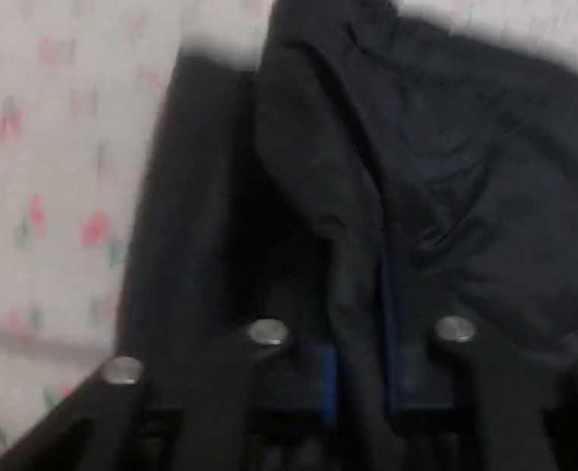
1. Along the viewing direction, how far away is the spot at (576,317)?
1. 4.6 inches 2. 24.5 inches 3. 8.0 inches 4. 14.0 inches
3.
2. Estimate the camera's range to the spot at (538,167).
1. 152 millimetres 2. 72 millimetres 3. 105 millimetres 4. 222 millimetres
4.
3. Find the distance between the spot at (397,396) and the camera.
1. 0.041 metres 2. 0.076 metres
2.
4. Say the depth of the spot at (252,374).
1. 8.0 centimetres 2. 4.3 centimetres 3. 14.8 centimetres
1.
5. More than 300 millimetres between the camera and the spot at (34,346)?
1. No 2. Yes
1.
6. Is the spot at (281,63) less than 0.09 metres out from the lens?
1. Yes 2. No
2.
